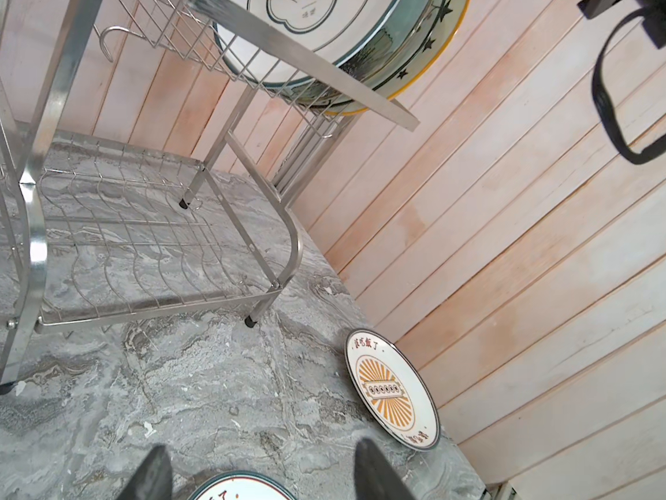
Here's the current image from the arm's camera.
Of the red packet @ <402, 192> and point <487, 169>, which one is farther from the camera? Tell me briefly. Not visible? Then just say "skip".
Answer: skip
Camera distance of point <504, 244>? Tell me briefly.
Answer: It's roughly 74.4 centimetres from the lens.
